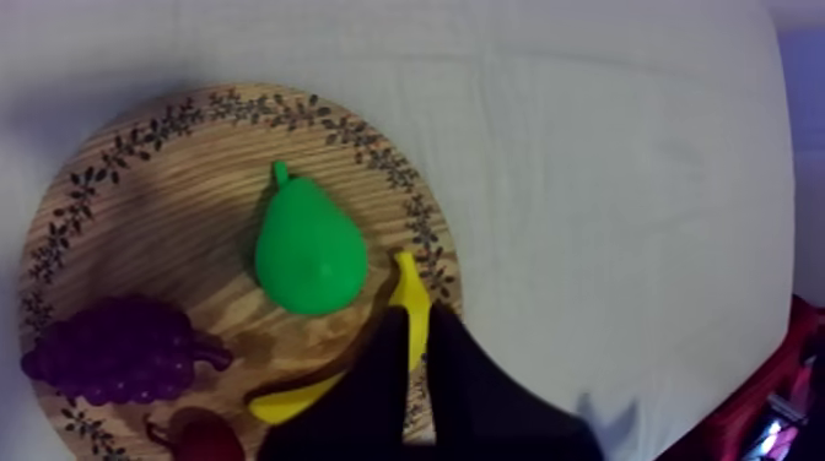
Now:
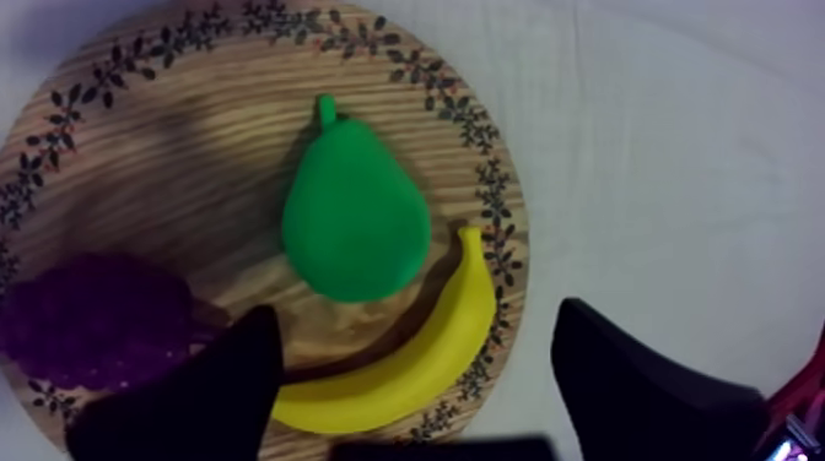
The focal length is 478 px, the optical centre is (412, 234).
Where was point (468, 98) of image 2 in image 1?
[389, 149]
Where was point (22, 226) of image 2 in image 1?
[54, 280]
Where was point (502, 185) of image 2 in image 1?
[427, 215]
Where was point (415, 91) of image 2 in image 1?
[346, 149]
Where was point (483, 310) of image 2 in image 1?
[422, 320]
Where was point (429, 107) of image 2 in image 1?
[358, 160]
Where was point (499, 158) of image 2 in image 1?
[421, 194]
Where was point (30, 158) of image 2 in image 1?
[57, 226]
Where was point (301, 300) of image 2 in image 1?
[277, 325]
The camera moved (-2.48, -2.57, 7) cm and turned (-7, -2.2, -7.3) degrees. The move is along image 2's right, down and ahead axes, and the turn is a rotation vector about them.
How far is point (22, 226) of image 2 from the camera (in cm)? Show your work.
In image 1: (54, 280)
Lens distortion: too large to triangulate
Depth by eye ≈ 18.2 cm
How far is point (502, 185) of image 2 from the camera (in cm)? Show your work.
In image 1: (427, 215)
Lens distortion: small
Without the rotation = (427, 215) rotated by (7, 2.2, 7.3) degrees = (452, 159)
Disparity in x = 452 - 502 = -50 px
Pixels from centre = 452 - 412 = 40 px
Depth = (focal length * move right - pixels from centre * move ahead) / disparity = (478 * (-2.48) - 40 * 7) / (-50) = (-1185.44 - 280) / (-50) = -1465.44 / (-50) = 29.3 cm
